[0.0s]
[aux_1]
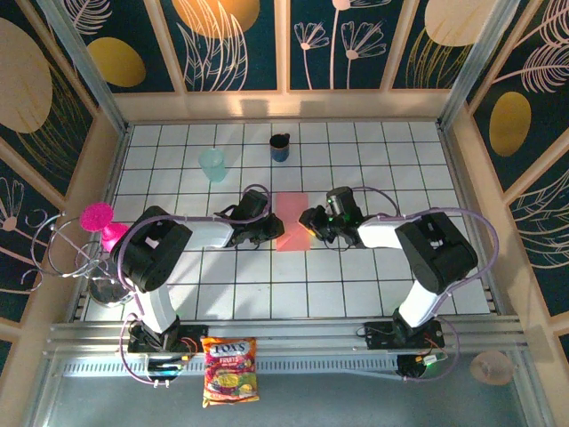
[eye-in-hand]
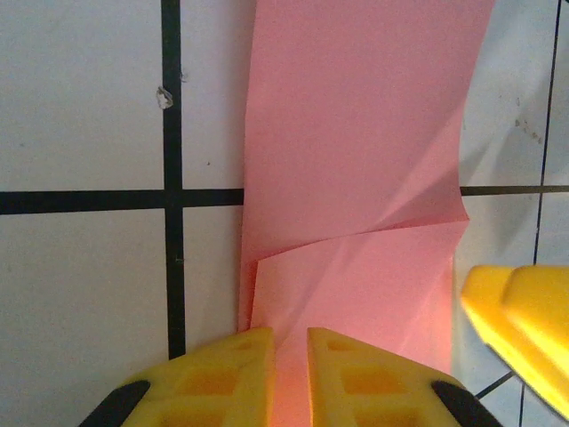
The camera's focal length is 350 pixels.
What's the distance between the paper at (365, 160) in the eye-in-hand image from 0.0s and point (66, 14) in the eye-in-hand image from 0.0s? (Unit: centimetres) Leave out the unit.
8.2
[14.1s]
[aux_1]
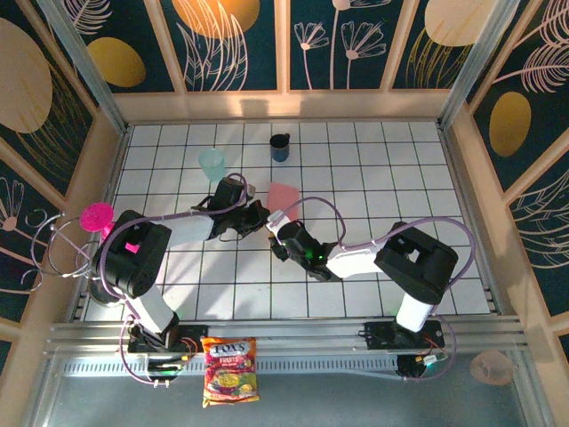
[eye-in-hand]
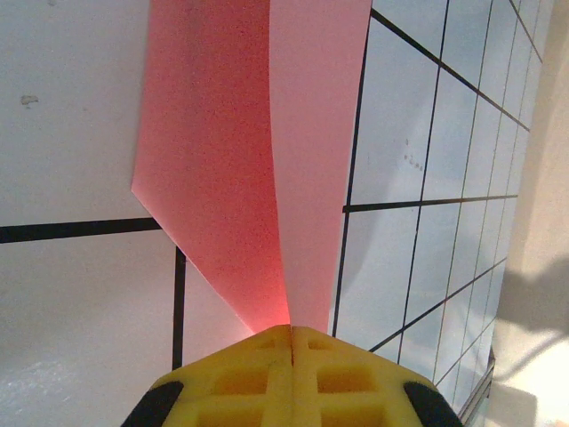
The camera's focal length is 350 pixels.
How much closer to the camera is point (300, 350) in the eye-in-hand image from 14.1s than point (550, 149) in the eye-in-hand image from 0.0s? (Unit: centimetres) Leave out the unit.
11.5
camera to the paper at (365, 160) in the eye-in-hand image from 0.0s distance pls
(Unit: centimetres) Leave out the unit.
10.9
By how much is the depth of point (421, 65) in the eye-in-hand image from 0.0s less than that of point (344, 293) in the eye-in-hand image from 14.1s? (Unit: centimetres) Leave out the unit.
8.0
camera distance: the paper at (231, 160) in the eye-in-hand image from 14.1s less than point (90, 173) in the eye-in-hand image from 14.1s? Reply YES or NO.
NO
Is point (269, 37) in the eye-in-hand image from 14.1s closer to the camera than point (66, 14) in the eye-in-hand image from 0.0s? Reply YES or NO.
NO
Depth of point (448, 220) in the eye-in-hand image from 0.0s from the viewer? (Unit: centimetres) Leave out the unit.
13.8
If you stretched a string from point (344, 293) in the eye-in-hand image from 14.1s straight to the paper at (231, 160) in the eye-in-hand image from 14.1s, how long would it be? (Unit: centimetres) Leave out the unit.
11.2
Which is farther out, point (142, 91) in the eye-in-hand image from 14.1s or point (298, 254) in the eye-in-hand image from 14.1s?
point (298, 254) in the eye-in-hand image from 14.1s
